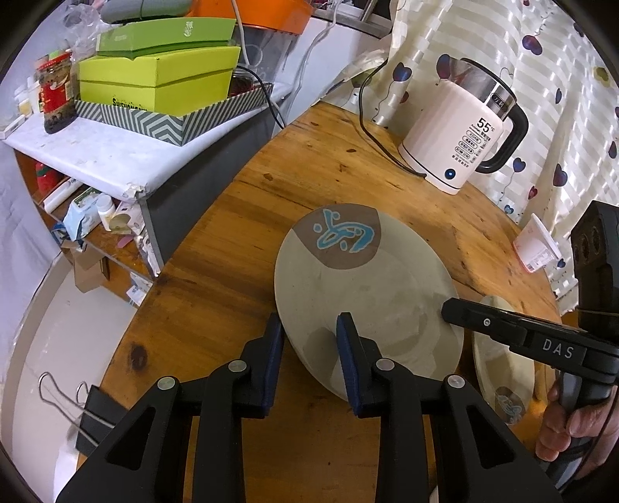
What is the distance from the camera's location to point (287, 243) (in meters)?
0.154

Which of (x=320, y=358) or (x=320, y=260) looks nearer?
(x=320, y=358)

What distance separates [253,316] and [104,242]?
1.588 ft

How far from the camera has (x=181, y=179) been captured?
0.252 metres

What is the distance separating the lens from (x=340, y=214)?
0.181 m

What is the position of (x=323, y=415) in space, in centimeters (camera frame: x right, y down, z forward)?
(0.9, 9.2, 11.8)

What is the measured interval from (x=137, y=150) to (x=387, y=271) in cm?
28.1

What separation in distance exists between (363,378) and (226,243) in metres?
0.132

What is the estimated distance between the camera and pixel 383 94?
0.417 meters

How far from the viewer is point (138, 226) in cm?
38.7

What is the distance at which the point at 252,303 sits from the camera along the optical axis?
146 millimetres

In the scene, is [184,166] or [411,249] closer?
[411,249]

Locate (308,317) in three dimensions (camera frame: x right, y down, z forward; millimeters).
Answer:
(1, 33, 132)

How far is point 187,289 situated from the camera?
5.35 inches

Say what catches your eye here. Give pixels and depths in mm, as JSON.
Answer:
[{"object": "plate", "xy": [363, 293], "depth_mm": 159}, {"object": "round wooden tabletop", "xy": [240, 247], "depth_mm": 166}, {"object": "white electric kettle", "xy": [464, 142], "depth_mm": 283}]

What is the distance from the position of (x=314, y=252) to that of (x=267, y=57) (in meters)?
0.459

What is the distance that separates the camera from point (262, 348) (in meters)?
0.089

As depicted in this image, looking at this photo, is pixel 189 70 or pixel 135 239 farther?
pixel 135 239
